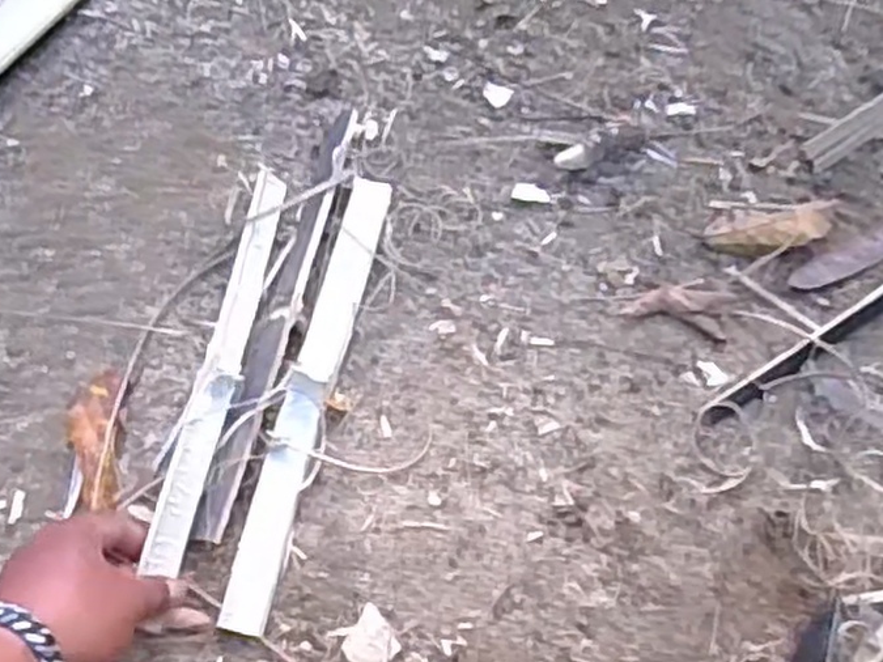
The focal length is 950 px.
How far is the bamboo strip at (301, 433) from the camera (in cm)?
62.2
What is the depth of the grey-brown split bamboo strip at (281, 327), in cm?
63.2
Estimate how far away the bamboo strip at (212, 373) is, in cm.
61.2
